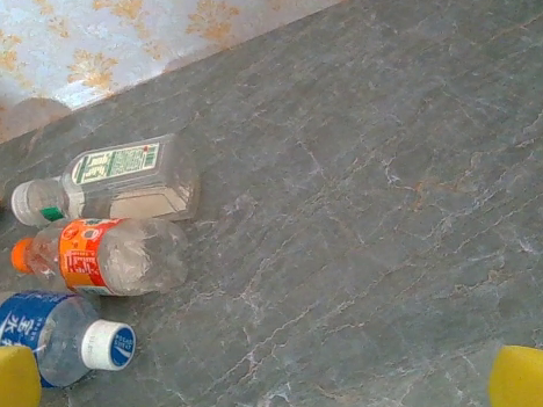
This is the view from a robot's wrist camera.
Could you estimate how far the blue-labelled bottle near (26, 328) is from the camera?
28.7 cm
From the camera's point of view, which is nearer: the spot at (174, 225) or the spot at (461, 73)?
The spot at (174, 225)
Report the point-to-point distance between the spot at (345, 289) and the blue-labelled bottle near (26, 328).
21.1 cm
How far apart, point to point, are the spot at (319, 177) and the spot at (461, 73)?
15.7 cm
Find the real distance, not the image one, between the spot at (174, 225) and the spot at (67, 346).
10.8 cm
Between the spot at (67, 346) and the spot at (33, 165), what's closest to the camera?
The spot at (67, 346)
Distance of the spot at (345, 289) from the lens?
31.3 cm
